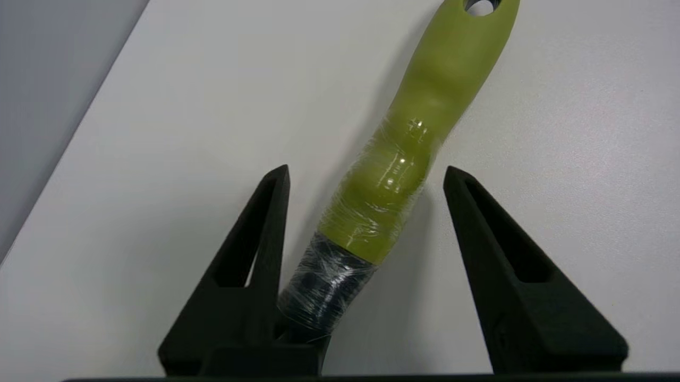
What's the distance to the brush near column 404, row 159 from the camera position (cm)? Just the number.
12.3
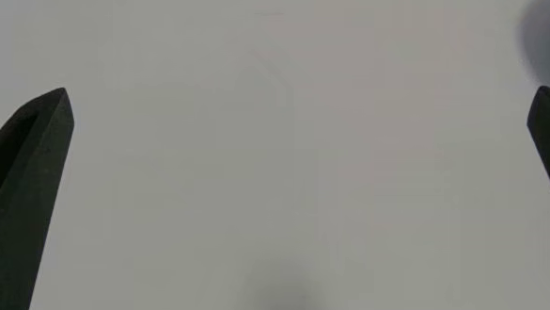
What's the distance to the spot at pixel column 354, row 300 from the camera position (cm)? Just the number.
20.4
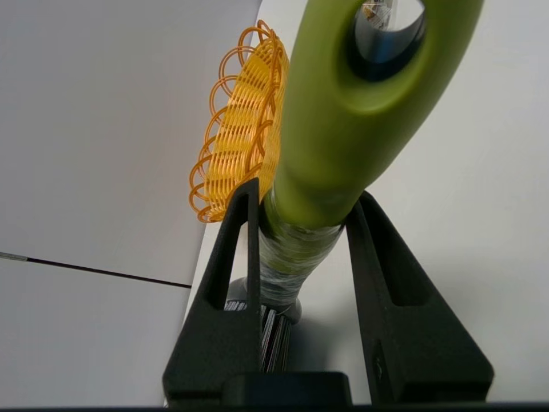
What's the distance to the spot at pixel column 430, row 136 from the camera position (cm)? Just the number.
21.3
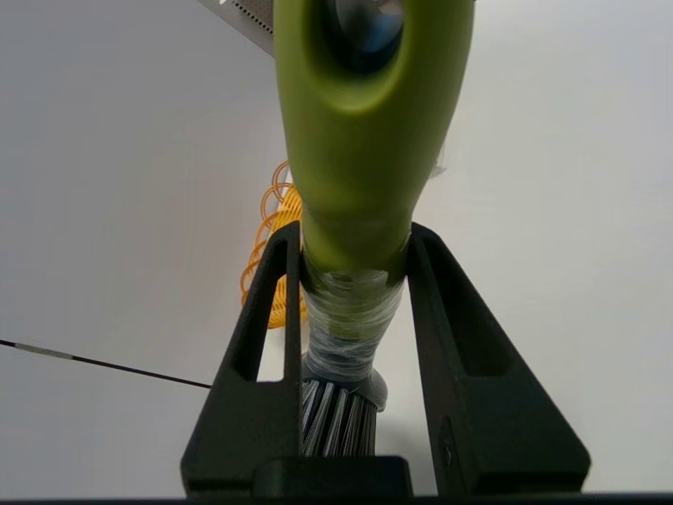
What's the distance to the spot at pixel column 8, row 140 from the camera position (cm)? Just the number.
39.0
